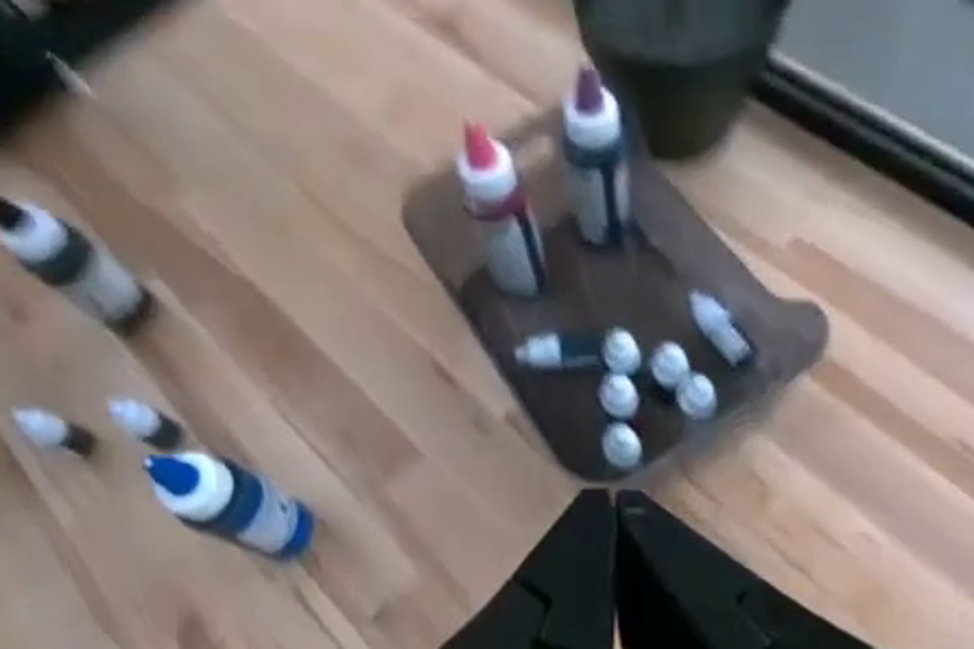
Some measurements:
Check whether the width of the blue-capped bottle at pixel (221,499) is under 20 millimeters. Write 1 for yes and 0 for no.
0
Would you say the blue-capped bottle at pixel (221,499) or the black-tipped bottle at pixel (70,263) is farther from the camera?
black-tipped bottle
